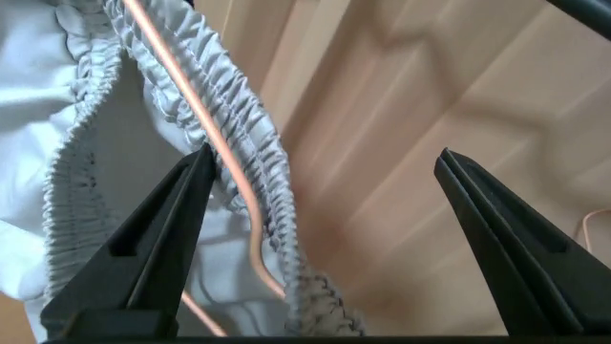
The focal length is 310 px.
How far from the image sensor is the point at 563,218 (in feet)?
1.561
